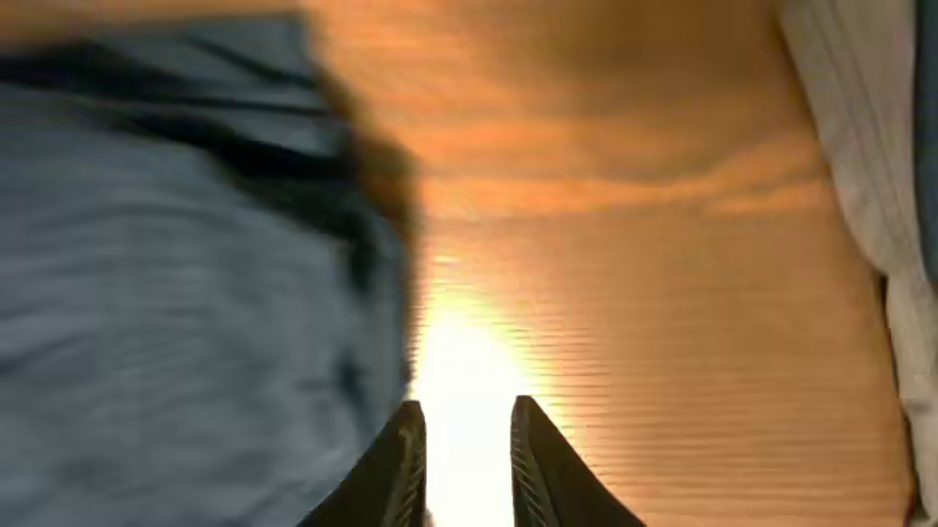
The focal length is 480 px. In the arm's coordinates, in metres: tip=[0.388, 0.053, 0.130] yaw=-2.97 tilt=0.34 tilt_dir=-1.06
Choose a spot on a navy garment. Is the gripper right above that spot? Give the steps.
Navy garment: at (175, 293)
Where the gripper would land: (499, 300)
Gap right in the picture ~ -0.180 m
Gap up in the picture ~ -0.001 m
Picture right, in the arm's axes = (cos(yaw), sin(yaw)) = (cos(-2.97), sin(-2.97)) = (-0.985, -0.171)
Picture up, in the arm's axes = (-sin(yaw), cos(yaw)) = (0.171, -0.985)
Move = gap right * picture right + gap up * picture up = -0.180 * (-0.985, -0.171) + (-0.001) * (0.171, -0.985) = (0.177, 0.032) m
Target = tip + move = (0.388, 0.053) + (0.177, 0.032) = (0.565, 0.085) m
Length of the move = sqrt(0.177**2 + 0.032**2) = 0.180 m
Lined up (within 0.02 m)? 0.180 >= 0.02, so no
